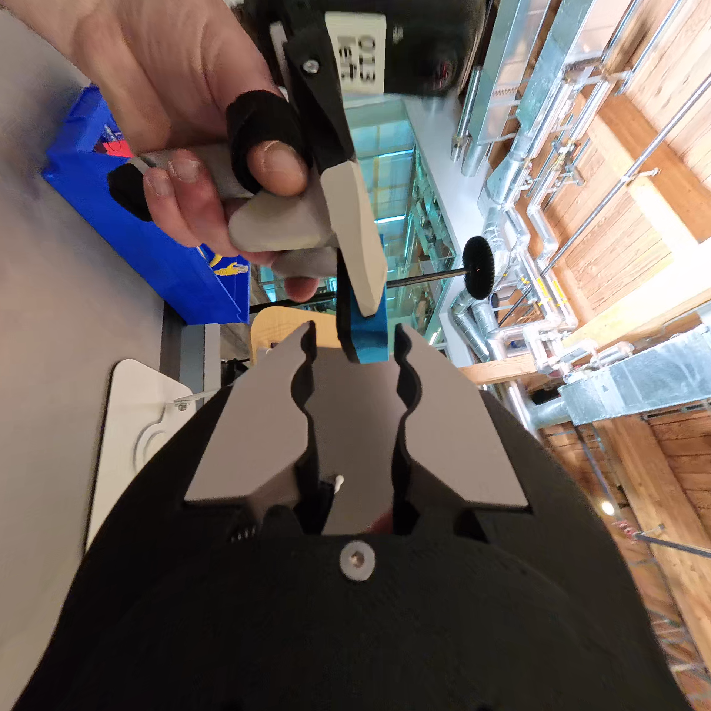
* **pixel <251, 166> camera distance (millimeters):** 113
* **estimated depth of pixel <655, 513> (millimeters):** 2357
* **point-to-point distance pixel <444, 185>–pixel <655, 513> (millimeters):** 3839
